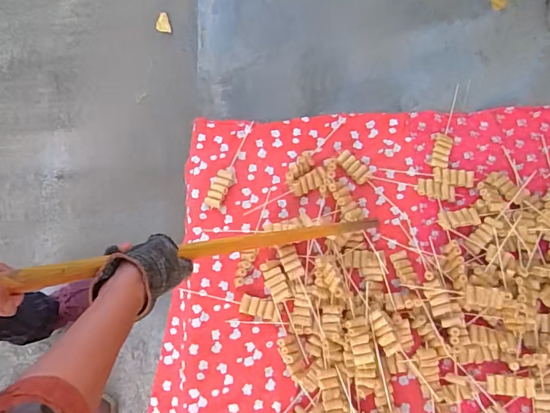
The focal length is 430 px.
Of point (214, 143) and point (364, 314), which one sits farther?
point (214, 143)

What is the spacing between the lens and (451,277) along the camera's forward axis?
89.5 cm

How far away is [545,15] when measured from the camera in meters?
1.11

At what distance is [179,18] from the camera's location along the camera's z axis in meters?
1.17

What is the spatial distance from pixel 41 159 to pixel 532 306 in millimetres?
1217

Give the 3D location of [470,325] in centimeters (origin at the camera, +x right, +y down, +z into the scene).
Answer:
(40.5, 24.7, 90.0)

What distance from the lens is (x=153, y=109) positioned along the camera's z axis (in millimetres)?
1119

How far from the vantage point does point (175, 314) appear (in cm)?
98.3

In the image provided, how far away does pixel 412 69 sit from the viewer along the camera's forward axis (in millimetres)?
1065

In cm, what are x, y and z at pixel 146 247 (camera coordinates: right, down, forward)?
(-14.3, 4.5, 47.7)

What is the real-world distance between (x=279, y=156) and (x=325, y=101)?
0.18m

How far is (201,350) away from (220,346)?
0.134ft

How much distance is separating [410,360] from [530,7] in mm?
948

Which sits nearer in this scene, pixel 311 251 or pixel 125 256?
pixel 125 256

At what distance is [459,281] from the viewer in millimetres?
882

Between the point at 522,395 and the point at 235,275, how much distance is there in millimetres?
625

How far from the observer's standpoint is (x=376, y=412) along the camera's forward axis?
0.88m

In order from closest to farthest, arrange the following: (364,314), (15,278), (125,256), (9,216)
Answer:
(15,278) → (125,256) → (364,314) → (9,216)

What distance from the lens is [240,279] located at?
0.93 metres

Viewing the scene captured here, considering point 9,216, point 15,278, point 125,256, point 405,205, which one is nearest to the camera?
point 15,278

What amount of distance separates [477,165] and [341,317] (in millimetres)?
484

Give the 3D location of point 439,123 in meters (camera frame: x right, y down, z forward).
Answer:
(0.392, -0.198, 1.035)

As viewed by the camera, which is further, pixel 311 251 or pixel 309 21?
pixel 309 21
